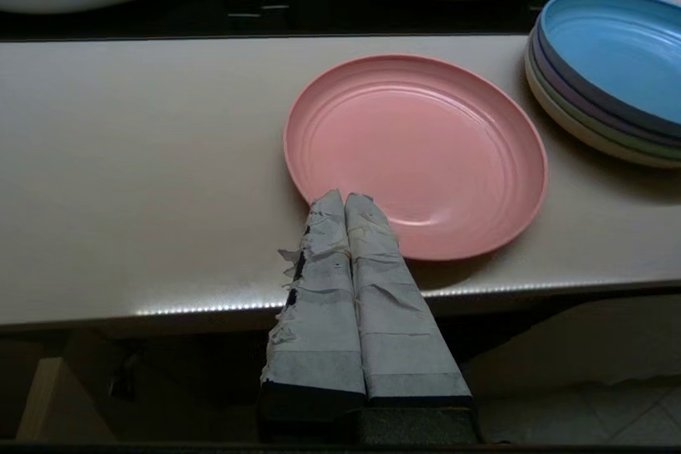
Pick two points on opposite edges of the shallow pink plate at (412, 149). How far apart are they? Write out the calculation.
True size ≈ 19.9 cm
Edge pixels: (304, 89), (534, 217)
Size in the image = √((534 - 304)² + (217 - 89)²) = 263 px
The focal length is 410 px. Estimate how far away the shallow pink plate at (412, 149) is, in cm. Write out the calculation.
Distance from the camera = focal length · true size / size in the image = 410 · 19.9 / 263 = 31.0 cm
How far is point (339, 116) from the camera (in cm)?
35.3
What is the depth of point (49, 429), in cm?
27.2
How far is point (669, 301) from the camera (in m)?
0.348
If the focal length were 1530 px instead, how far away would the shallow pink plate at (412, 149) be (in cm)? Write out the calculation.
Distance from the camera = focal length · true size / size in the image = 1530 · 19.9 / 263 = 115.8 cm
